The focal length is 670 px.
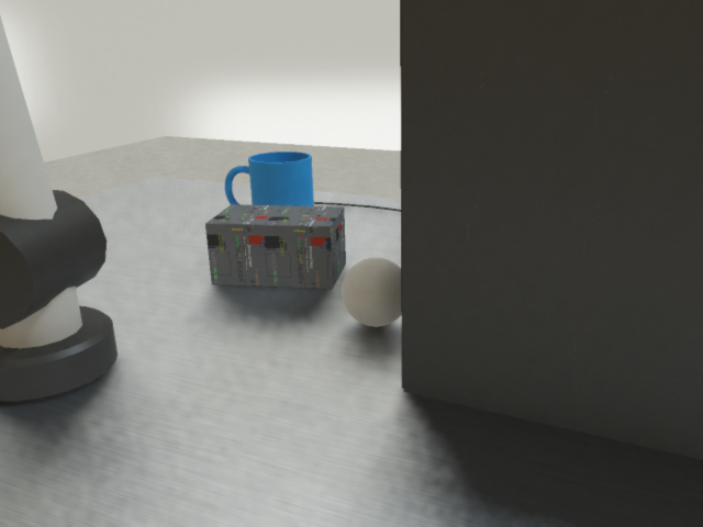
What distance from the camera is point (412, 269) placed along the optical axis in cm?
46.1

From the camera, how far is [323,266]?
2.259 ft

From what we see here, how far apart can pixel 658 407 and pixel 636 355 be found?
37mm

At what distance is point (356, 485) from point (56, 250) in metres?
0.28

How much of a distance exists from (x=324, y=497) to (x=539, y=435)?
150 mm

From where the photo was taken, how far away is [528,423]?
0.45 metres

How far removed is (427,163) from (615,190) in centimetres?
11.8

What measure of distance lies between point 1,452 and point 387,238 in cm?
51.7

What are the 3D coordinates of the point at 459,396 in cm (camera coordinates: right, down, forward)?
(7.8, 9.6, 47.5)

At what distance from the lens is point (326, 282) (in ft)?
2.28

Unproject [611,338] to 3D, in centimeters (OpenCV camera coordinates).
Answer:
(16.2, 4.7, 40.9)

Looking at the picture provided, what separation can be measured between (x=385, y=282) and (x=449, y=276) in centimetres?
13.0

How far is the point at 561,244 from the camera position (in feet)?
1.33

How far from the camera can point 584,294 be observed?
40.9 centimetres

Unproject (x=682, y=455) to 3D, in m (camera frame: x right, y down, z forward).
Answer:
(0.208, 0.121, 0.410)

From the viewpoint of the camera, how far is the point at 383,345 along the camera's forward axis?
57.0cm

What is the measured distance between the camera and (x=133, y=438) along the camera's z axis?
0.45m

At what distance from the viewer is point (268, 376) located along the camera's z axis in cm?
52.7
